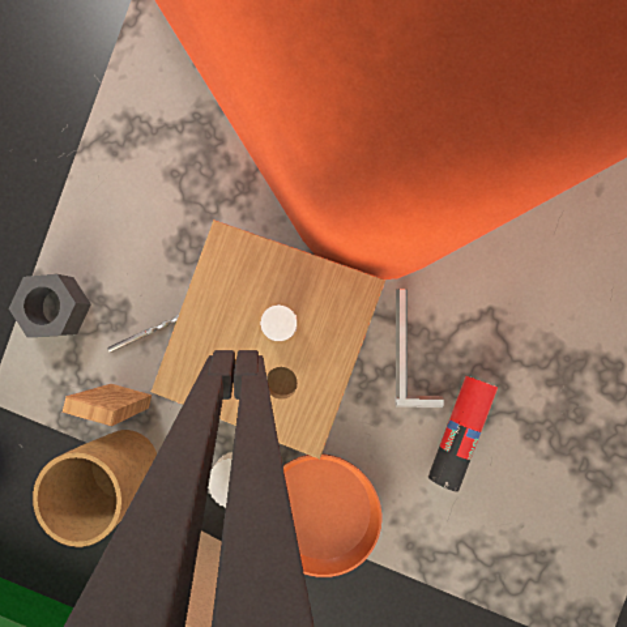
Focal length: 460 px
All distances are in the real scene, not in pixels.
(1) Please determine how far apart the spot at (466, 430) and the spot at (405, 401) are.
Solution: 3.7 centimetres
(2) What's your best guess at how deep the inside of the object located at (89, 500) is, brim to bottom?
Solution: 5.6 centimetres
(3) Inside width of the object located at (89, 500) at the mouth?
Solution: 4.3 centimetres
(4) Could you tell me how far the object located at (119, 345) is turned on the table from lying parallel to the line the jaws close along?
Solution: 24 degrees
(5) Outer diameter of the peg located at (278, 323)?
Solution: 1.6 centimetres
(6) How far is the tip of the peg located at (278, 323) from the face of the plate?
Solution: 1.2 centimetres
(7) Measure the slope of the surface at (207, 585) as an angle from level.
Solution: 90 degrees
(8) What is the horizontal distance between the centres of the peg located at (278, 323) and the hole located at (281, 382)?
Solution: 2.8 centimetres
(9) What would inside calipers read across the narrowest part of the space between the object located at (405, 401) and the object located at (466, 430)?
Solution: 0.6 centimetres
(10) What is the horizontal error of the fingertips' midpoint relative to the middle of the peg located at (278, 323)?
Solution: 1.7 centimetres
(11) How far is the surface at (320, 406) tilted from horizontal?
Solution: 0 degrees
